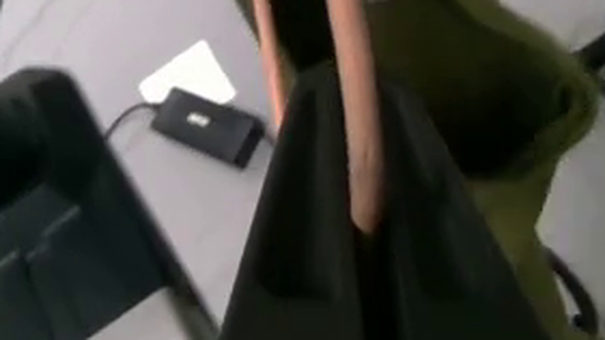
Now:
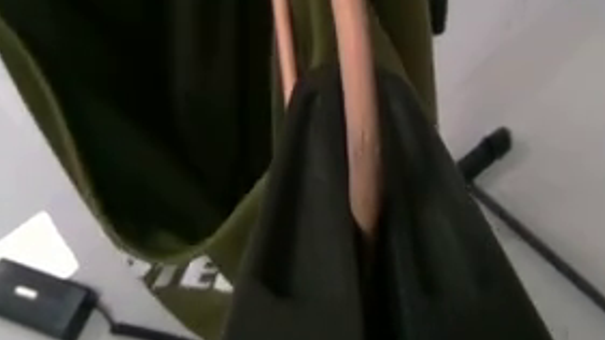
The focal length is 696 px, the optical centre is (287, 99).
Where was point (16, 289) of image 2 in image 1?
[189, 116]
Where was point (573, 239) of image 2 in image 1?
out of view
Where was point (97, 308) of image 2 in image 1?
[265, 137]
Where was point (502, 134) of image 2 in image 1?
out of view
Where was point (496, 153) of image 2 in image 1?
out of view
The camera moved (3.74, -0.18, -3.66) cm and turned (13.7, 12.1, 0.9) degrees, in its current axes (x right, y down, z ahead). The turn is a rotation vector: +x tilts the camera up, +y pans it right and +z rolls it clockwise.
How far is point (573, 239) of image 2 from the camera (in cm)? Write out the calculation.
In image 1: out of view, so can't triangulate
Depth by eye ≈ 117.0 cm
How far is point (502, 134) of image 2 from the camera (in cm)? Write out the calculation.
In image 1: out of view, so can't triangulate
Depth by eye ≈ 127.2 cm
